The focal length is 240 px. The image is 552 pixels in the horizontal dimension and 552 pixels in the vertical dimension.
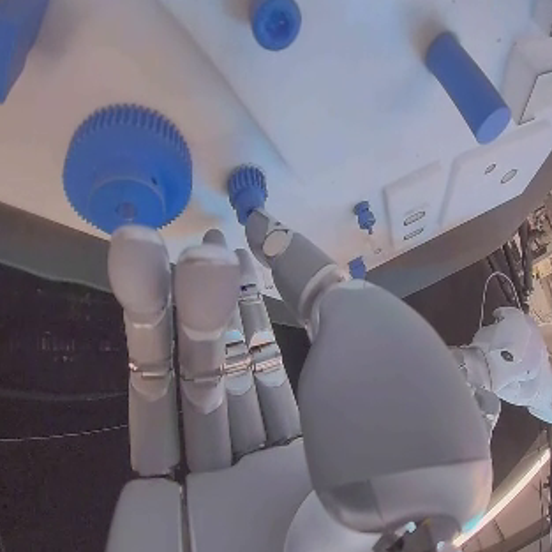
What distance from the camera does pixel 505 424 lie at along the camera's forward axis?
75.0 cm

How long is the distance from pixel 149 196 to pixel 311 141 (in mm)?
76

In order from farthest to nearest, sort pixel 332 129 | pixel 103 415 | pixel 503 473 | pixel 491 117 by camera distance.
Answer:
pixel 503 473 > pixel 103 415 > pixel 332 129 > pixel 491 117

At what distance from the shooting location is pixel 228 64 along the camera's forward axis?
0.229 ft

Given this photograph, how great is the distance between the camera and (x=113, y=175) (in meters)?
0.080

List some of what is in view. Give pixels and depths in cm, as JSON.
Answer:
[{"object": "blue gear", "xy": [129, 168], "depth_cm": 8.4}, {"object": "desk", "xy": [351, 131], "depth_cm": 10.8}]

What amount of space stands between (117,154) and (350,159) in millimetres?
121

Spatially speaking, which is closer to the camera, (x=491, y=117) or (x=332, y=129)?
(x=491, y=117)

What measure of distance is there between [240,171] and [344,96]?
0.201 ft

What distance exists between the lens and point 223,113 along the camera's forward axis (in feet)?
0.318

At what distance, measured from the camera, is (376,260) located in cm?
30.5

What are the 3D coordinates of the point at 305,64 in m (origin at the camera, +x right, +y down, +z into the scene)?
(0.009, -0.063, 0.075)

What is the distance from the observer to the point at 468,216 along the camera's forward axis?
0.244m

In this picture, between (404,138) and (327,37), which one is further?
(404,138)

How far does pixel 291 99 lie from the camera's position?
87mm

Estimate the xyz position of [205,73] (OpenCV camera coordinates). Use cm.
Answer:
(-2.9, -6.3, 8.0)

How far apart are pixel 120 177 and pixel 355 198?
0.156 m

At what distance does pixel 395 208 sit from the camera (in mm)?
187
